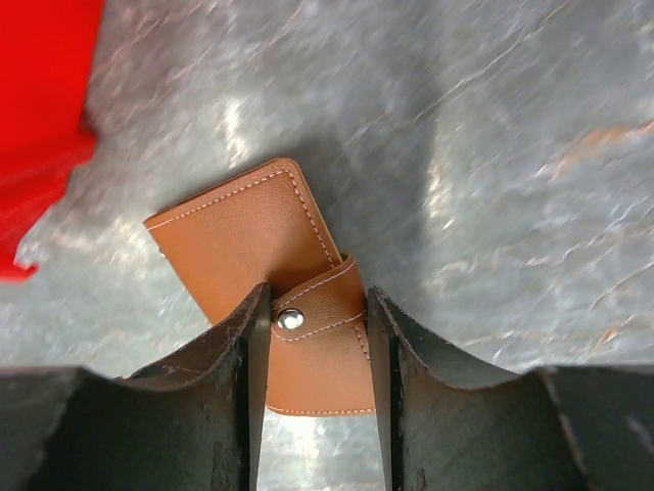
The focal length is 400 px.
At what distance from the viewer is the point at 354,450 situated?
0.750 feet

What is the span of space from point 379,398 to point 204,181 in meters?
0.110

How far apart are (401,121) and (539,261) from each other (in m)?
0.082

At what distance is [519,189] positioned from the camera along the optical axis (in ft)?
0.501

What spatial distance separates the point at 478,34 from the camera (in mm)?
132

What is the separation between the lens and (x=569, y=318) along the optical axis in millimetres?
174

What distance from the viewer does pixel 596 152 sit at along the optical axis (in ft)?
0.470

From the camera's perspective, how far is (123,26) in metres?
0.144

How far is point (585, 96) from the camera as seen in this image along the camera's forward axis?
0.136 metres

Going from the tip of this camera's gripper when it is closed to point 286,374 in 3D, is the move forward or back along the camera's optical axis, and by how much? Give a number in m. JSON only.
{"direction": "forward", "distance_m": 0.020}

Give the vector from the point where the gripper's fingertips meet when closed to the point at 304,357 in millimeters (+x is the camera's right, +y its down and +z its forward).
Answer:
(-7, 27, 14)

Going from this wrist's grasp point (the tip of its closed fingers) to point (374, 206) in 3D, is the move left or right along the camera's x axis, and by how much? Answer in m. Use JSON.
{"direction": "right", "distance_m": 0.022}

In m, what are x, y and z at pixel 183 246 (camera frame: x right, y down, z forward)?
(-0.060, 0.000, 0.169)

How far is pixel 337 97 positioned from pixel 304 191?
0.036m

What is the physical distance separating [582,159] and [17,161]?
0.628 feet

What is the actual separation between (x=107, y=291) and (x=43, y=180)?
73 millimetres

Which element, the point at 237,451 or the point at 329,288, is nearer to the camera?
the point at 237,451

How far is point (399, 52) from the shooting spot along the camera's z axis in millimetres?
137

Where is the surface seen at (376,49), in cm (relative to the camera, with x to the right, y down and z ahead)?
(1.8, -6.8, 13.8)

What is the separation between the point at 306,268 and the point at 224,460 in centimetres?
9.2

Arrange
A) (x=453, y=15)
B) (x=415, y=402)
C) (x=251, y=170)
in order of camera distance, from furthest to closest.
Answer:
1. (x=251, y=170)
2. (x=453, y=15)
3. (x=415, y=402)

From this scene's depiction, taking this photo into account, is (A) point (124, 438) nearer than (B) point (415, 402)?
Yes

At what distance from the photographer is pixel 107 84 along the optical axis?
154mm

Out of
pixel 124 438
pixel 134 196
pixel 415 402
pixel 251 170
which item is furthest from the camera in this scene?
pixel 134 196

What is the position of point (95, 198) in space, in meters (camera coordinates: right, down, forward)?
(-0.102, -0.021, 0.177)

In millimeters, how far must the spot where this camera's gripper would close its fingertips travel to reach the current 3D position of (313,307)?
7

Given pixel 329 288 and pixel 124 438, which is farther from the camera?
pixel 329 288
